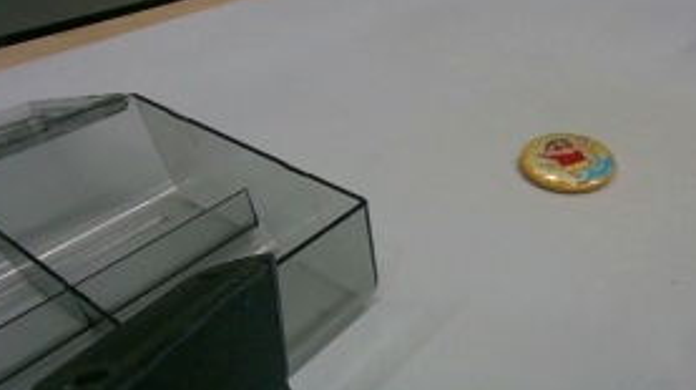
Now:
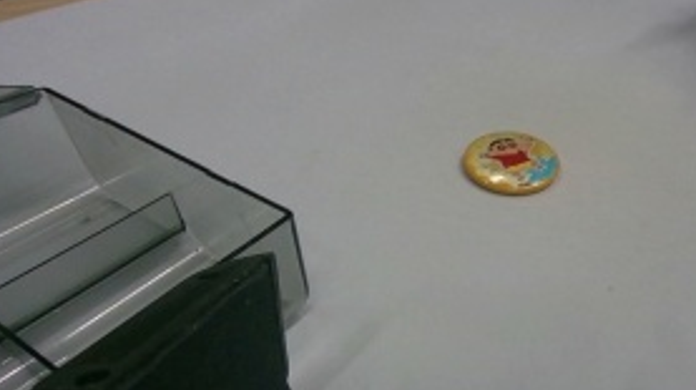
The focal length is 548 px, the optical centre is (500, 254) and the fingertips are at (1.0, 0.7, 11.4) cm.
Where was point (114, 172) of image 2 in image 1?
[193, 172]
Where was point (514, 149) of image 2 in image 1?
[570, 149]
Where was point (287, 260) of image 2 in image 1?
[356, 249]
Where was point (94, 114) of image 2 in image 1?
[178, 115]
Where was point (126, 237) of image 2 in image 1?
[200, 234]
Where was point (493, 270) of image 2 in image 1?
[553, 265]
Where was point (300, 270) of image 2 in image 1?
[370, 260]
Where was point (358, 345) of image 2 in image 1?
[422, 337]
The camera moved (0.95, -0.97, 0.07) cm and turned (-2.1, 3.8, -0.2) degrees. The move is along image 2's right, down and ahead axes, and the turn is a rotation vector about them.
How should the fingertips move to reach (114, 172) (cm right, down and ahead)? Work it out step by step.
Same point in image 1: (193, 172)
Lens distortion: small
Corrected for the turn = (193, 172) rotated by (2.1, -3.8, 0.2) degrees = (141, 146)
Disparity in x = 141 − 114 = 27 px
Pixels from centre = 141 − 500 = -359 px
Depth = (focal length × move right − pixels from centre × move ahead) ÷ disparity = (548 × 0.95 − (-359) × 0.07) ÷ 27 = (520.6 − (-25.13)) ÷ 27 = 545.73 ÷ 27 = 20.2 cm
Right of the camera ≈ -14.4 cm
Down from the camera ≈ -3.1 cm
Offset = (right, down, depth) − fingertips = (-14.4, -3.1, 20.2) − (1.0, 0.7, 11.4) = (-15.4, -3.8, 8.8) cm
If I closed now, would that point be between the fingertips? no
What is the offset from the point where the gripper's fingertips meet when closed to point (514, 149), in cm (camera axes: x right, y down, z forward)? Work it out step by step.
Same point in image 1: (570, 149)
Lens distortion: small
Corrected for the turn = (570, 149) rotated by (2.1, -3.8, 0.2) degrees = (534, 129)
Disparity in x = 534 − 514 = 20 px
Pixels from centre = 534 − 500 = 34 px
Depth = (focal length × move right − pixels from centre × move ahead) ÷ disparity = (548 × 0.95 − 34 × 0.07) ÷ 20 = (520.6 − 2.38) ÷ 20 = 518.22 ÷ 20 = 25.9 cm
Right of the camera = (x − centre x) × depth ÷ focal length = (514 − 500) × 25.9 ÷ 548 = 0.7 cm
Down from the camera = (y − centre y) × depth ÷ focal length = (149 − 254) × 25.9 ÷ 548 = -5.0 cm
Offset = (right, down, depth) − fingertips = (0.7, -5.0, 25.9) − (1.0, 0.7, 11.4) = (-0.3, -5.7, 14.5) cm
If I closed now, would that point be between the fingertips? no
